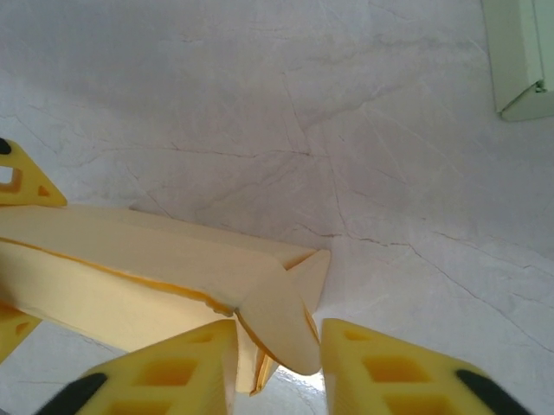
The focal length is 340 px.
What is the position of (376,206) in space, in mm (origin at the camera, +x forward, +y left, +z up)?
(206, -63, 2)

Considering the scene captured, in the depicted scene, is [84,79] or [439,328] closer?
[439,328]

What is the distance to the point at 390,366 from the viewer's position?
7.1 centimetres

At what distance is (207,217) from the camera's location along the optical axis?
23.7 cm

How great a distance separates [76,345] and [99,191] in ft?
0.402

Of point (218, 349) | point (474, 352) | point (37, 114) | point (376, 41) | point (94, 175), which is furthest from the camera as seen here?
point (37, 114)

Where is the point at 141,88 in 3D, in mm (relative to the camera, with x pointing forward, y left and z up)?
(258, 100, 92)

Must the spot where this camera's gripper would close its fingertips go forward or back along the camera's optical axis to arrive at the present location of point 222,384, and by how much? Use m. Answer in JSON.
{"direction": "back", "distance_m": 0.020}

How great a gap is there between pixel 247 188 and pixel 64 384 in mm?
216

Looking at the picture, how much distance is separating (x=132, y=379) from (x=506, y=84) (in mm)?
205

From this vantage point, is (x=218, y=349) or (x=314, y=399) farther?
(x=314, y=399)

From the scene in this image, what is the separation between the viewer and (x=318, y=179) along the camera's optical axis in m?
0.216

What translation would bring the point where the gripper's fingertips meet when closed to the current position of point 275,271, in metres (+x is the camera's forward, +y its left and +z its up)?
(0.000, 0.001, 0.018)

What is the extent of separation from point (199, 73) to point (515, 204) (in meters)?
0.217

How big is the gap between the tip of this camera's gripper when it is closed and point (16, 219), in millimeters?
121

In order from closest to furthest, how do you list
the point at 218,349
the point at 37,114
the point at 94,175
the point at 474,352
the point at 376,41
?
the point at 218,349 → the point at 474,352 → the point at 376,41 → the point at 94,175 → the point at 37,114

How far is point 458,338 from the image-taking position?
0.623 feet

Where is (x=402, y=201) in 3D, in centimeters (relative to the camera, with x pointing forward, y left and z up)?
(20.2, -7.7, 0.5)

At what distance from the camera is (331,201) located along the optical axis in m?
0.213

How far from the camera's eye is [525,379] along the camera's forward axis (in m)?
0.180

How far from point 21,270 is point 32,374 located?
20.5cm

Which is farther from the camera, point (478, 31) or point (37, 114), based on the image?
point (37, 114)

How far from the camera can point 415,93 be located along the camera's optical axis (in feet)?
0.663

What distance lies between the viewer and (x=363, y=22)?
0.698 ft

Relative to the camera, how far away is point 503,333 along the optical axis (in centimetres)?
18.4

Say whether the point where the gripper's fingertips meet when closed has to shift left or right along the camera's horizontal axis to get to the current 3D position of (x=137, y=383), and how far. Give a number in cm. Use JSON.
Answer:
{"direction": "left", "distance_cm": 2.7}

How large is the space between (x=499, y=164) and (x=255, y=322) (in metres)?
0.175
